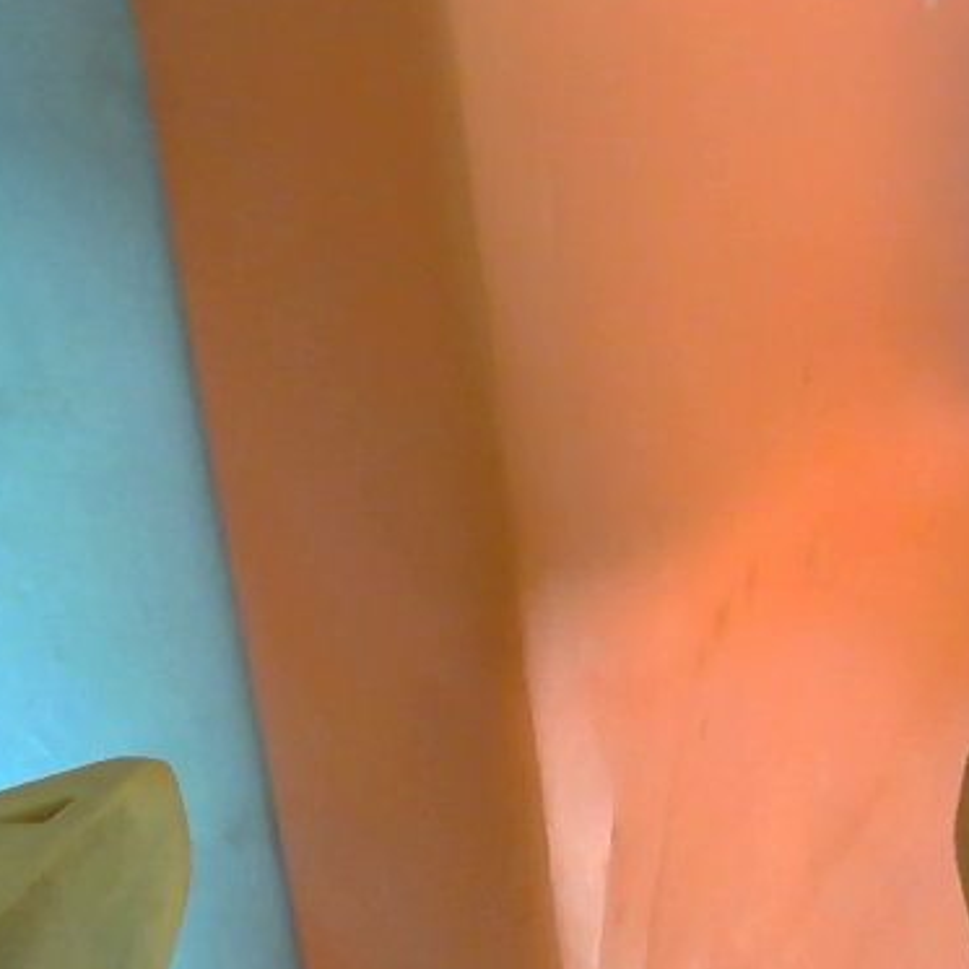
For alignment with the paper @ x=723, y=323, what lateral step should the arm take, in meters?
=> Right 0.019m
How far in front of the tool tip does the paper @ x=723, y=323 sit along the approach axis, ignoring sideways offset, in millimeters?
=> 41mm
